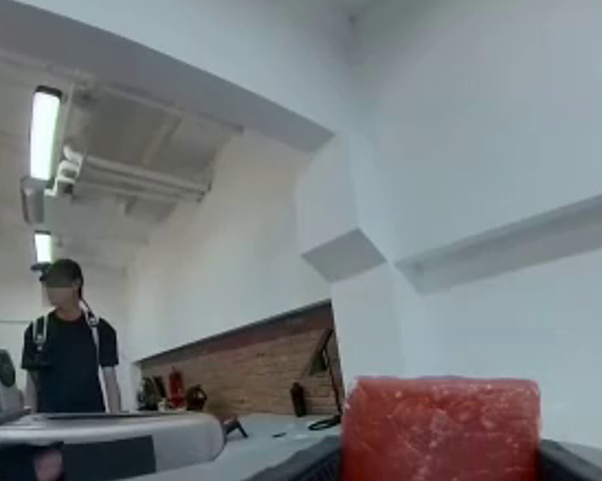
- Who is nearer to the camera, pixel (328, 363) or pixel (422, 323)?
- Pixel (422, 323)
- How far off is pixel (337, 233) from whoever took this picture?
- Around 4.9 feet
- between pixel (196, 334) and pixel (405, 128) which is further from camera
- Pixel (196, 334)
- distance camera pixel (429, 315)
- Around 4.6 feet
- camera to pixel (212, 93) distance pls
- Around 4.7 feet
- how far pixel (212, 93) from pixel (405, 128)
- Around 2.8 feet
- how far pixel (196, 334) from pixel (429, 315)
- Around 8.1 feet
